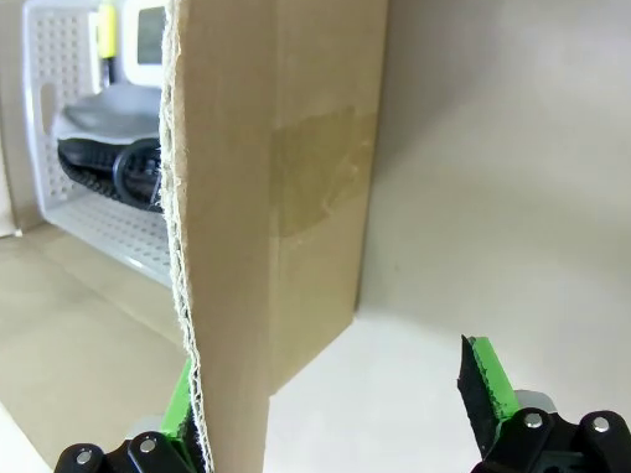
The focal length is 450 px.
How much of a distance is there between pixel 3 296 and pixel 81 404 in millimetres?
149

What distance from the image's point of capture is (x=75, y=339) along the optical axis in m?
0.25

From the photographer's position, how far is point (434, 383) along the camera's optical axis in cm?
30.4

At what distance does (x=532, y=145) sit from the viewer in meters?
0.22

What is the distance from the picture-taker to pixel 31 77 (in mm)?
356

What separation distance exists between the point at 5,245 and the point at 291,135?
1.218 feet

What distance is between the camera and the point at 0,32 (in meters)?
0.33

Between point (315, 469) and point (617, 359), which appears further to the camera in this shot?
point (315, 469)

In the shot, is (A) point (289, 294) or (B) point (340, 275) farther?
(B) point (340, 275)

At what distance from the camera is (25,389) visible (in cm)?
20.1

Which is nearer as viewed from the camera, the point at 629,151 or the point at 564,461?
the point at 564,461

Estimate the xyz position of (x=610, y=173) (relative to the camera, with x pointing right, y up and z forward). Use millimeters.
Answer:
(152, 34, 198)

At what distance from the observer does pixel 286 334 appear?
0.760 feet

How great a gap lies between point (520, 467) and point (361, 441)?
1.047 ft

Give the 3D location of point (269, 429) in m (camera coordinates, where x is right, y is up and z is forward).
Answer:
(-0.048, -0.201, 0.443)

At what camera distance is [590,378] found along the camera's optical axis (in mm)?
234

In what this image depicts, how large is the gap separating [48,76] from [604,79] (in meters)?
0.44
